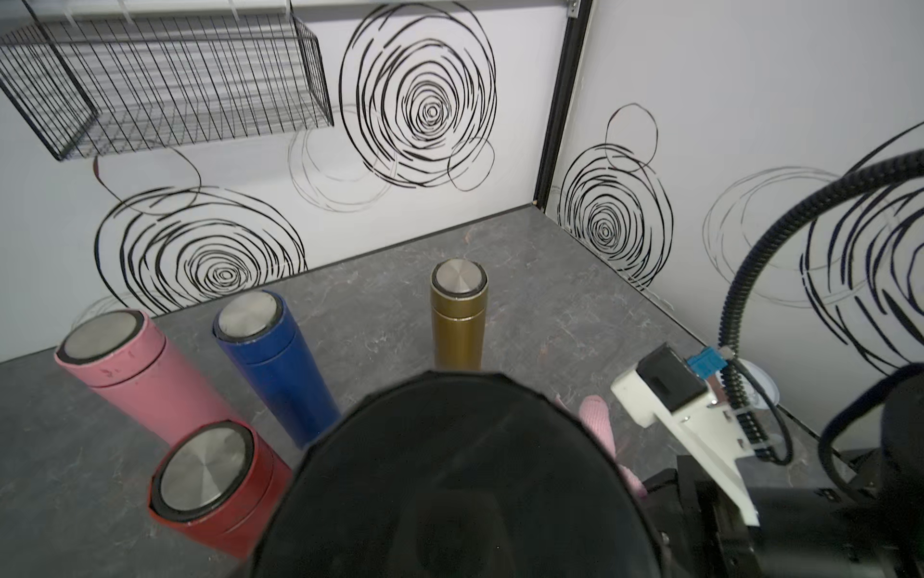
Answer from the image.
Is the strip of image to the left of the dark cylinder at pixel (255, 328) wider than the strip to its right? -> no
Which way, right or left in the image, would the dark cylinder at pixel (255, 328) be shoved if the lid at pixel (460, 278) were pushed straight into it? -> left
